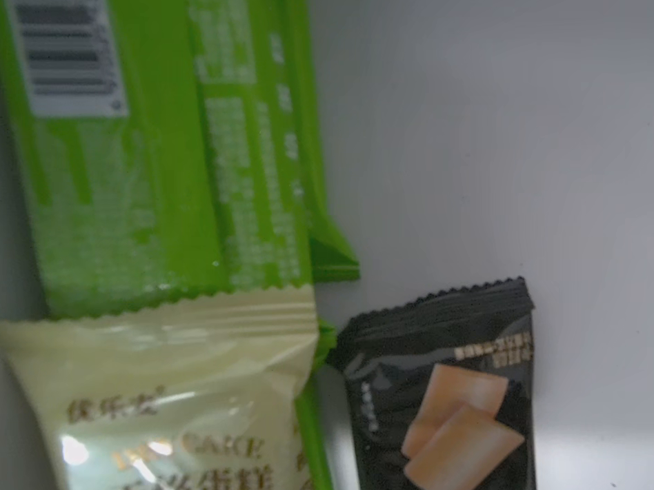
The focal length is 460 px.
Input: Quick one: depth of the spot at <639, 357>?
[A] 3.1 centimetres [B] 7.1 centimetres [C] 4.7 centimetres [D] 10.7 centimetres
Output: D
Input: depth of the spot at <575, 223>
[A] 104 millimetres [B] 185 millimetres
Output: A
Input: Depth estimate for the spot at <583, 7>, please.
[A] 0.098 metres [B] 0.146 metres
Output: A
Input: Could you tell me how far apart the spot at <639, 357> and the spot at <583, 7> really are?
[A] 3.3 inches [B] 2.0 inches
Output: A
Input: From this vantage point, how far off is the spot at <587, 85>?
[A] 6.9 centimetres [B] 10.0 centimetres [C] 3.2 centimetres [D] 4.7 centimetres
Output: B
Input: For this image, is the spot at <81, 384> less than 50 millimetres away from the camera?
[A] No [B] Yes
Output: A
